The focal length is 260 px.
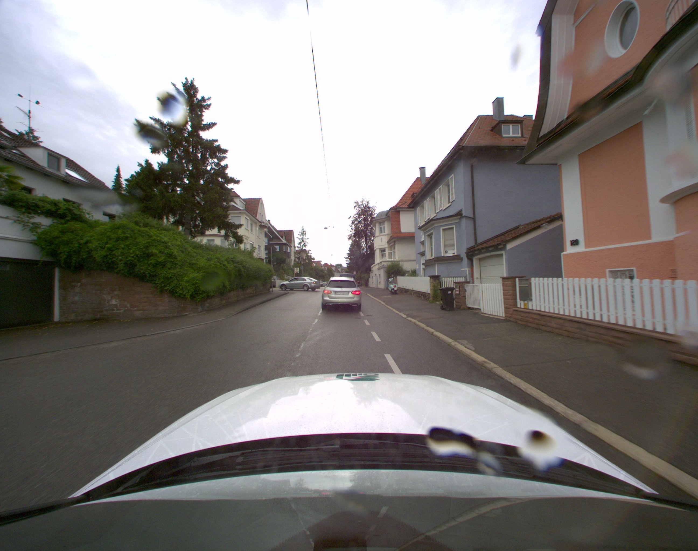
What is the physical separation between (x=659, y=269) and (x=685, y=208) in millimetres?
1535

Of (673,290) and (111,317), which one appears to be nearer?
(673,290)

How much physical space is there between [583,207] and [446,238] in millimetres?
8043

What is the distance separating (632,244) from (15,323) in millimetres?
18612

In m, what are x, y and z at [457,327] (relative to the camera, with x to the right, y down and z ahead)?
(2.77, 1.41, 6.98)

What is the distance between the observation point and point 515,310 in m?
7.21

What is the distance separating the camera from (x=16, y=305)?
919cm

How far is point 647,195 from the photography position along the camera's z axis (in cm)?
577

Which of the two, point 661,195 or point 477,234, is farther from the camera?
point 477,234

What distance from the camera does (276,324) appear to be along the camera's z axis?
794 cm

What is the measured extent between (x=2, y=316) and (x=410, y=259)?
89.1 ft

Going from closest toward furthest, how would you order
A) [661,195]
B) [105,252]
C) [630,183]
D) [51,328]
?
[661,195]
[630,183]
[51,328]
[105,252]

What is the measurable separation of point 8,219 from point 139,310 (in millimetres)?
4853

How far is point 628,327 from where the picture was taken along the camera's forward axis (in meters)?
4.47

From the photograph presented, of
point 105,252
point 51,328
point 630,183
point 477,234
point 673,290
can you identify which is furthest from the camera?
point 477,234

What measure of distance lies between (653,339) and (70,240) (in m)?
16.2

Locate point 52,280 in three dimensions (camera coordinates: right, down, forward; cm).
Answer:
(-1189, 24, 1031)

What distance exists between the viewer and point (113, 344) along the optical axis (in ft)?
19.6

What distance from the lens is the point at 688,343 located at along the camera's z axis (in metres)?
3.63

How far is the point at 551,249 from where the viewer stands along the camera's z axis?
11001mm

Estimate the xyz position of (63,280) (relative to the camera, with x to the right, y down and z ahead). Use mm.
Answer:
(-11585, 242, 10420)

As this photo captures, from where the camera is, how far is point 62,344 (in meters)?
5.94

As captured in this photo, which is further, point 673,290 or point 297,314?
point 297,314
